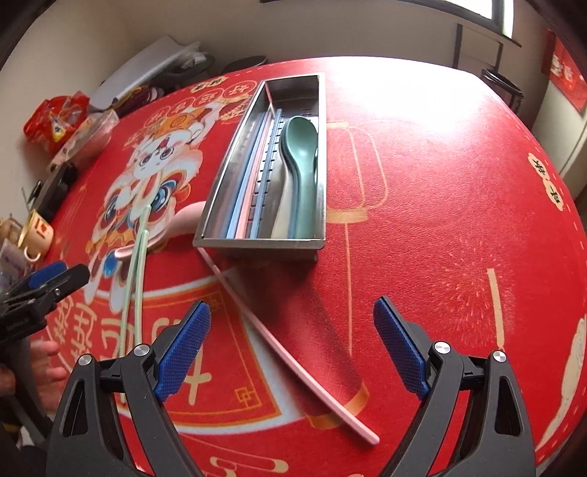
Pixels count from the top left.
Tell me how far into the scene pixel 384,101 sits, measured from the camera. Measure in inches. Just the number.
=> 10.6
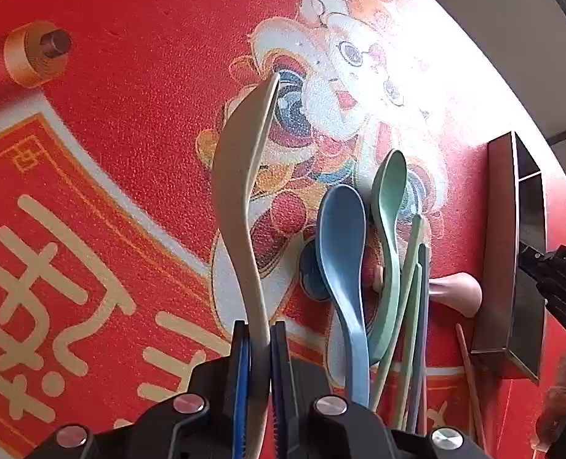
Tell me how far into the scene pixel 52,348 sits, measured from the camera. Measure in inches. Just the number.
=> 5.3
